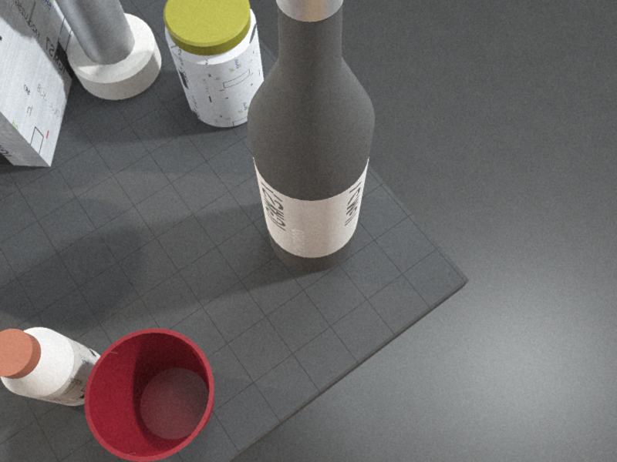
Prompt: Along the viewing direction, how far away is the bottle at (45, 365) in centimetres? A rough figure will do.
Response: It's about 38 centimetres away.

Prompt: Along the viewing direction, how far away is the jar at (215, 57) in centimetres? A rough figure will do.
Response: 46 centimetres from the camera.

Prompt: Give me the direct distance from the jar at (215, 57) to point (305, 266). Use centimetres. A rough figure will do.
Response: Roughly 18 centimetres in a straight line.

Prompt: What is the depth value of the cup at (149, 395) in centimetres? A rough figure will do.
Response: About 46 centimetres.

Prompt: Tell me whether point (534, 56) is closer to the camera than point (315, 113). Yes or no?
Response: no

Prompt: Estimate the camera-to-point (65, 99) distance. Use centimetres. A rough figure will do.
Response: Its depth is about 57 centimetres.

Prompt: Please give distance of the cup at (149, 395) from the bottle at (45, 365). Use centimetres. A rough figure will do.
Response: The distance is about 10 centimetres.

